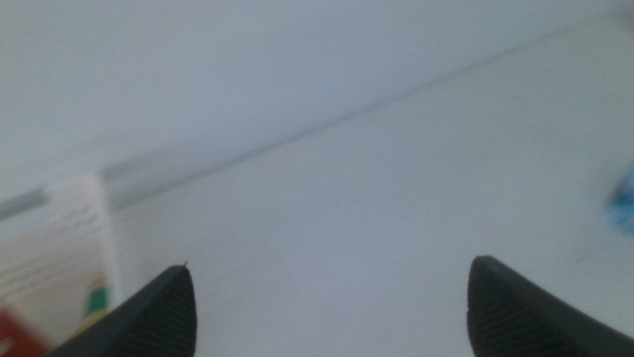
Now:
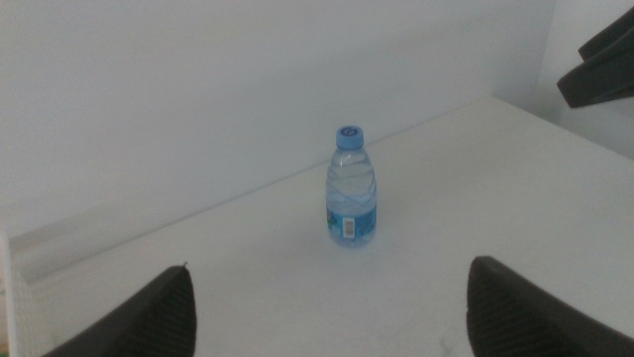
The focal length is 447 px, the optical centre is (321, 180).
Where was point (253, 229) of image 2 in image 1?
[317, 181]
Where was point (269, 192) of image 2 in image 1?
[333, 142]
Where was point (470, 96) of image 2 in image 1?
[555, 39]
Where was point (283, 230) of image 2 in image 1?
[348, 185]
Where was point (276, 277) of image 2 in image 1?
[341, 234]
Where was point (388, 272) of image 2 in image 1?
[456, 238]
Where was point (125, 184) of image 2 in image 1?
[194, 133]
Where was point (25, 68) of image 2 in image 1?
[97, 18]
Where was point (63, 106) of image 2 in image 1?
[136, 57]
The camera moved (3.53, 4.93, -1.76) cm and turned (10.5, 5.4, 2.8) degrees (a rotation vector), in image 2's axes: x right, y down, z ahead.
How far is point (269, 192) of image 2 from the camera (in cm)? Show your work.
Same point in image 1: (333, 142)
Lens distortion: small
With the camera's turn undone = (333, 142) rotated by (-10.5, -5.4, -2.8) degrees = (291, 225)
Shift in y = 225 - 192 = 33 px
Pixels from centre = 225 - 180 = 45 px
Depth = (focal length · move down - pixels from centre · move ahead) / shift = (447 · 4.93 - 45 · (-1.76)) / 33 = (2203.71 - (-79.2)) / 33 = 2282.91 / 33 = 69.2 cm
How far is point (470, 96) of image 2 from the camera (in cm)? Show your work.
Same point in image 1: (555, 39)
Lens distortion: small
With the camera's turn undone = (555, 39) rotated by (-10.5, -5.4, -2.8) degrees = (491, 120)
Shift in y = 120 - 96 = 24 px
Pixels from centre = 120 - 180 = -60 px
Depth = (focal length · move down - pixels from centre · move ahead) / shift = (447 · 4.93 - (-60) · (-1.76)) / 24 = (2203.71 - 105.6) / 24 = 2098.11 / 24 = 87.4 cm
